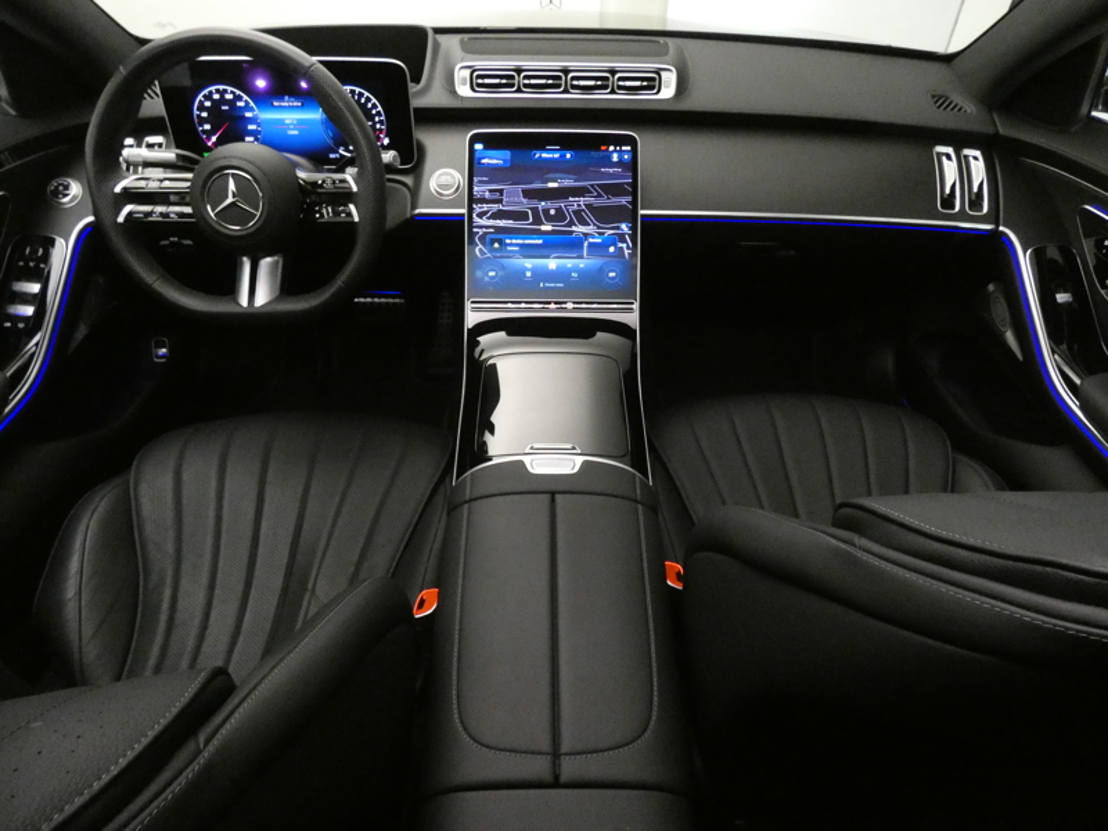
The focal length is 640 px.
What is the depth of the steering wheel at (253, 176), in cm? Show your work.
Opposite edges: (86, 174), (385, 174)
Physical span ≈ 38.1 cm
Span in pixels = 385 − 86 = 299 px
Distance from the camera = focal length × physical span / span in pixels = 640 × 38.1 / 299 = 81.6 cm
